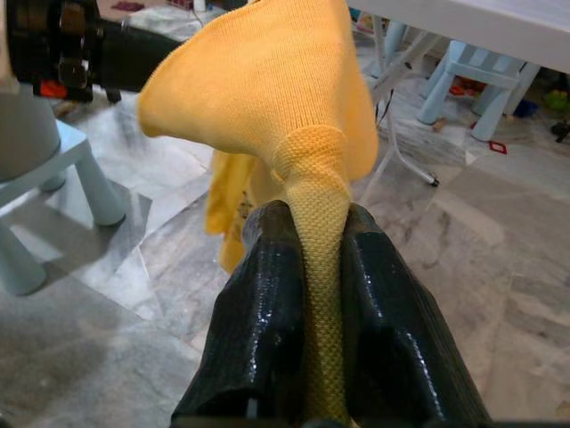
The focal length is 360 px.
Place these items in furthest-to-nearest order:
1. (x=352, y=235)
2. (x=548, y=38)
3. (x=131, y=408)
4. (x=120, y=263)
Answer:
(x=120, y=263)
(x=131, y=408)
(x=548, y=38)
(x=352, y=235)

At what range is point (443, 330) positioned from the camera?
0.191 feet

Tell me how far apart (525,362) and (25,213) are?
139.1cm

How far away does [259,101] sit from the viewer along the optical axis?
104 millimetres

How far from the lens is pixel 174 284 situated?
92.7cm

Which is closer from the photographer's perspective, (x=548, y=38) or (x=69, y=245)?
(x=548, y=38)

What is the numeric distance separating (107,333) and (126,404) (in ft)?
0.551

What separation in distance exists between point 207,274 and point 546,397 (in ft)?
2.860

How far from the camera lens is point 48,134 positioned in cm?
79.3

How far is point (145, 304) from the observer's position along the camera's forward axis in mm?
883

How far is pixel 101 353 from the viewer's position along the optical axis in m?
0.804

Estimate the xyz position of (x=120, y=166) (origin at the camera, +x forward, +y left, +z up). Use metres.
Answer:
(1.191, 0.539, 0.146)

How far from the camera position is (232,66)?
12.0cm

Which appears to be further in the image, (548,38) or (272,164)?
(548,38)

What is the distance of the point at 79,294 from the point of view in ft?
2.893

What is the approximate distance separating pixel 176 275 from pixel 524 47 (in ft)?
2.785

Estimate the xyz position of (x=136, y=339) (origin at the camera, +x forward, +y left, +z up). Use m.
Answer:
(0.829, 0.338, -0.296)

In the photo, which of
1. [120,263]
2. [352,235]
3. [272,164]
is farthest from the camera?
[120,263]

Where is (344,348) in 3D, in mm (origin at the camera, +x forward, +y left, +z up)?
(64, -11, -24)

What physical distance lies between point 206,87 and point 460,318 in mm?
1022

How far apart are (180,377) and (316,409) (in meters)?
0.829

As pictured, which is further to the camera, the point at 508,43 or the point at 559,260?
the point at 559,260

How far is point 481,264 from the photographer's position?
1.090 meters
